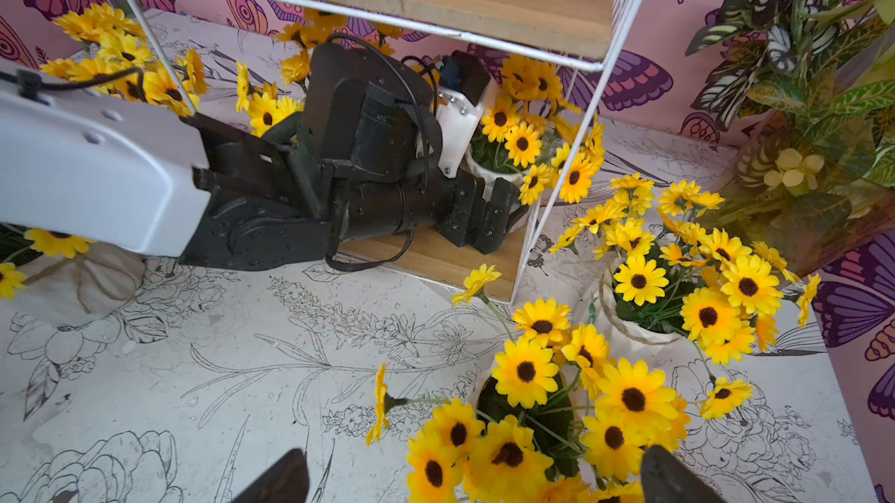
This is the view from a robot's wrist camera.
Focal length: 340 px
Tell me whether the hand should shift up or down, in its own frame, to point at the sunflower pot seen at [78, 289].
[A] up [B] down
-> B
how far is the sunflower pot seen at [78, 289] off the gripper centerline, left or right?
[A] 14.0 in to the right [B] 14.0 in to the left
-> B
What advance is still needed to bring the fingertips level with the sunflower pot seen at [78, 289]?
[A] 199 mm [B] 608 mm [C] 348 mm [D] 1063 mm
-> A
